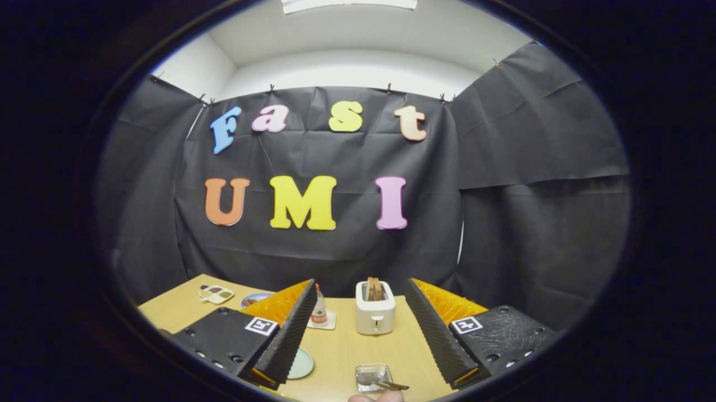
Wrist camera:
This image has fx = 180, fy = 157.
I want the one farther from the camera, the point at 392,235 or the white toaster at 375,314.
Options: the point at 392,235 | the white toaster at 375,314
the point at 392,235
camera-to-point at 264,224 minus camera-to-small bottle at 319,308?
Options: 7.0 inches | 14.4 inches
14.4 inches
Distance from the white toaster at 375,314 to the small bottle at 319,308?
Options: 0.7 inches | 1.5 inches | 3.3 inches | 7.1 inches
7.1 inches
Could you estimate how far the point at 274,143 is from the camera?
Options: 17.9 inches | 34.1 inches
34.1 inches
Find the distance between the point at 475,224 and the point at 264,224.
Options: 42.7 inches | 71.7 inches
42.7 inches
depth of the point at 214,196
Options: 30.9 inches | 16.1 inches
30.9 inches
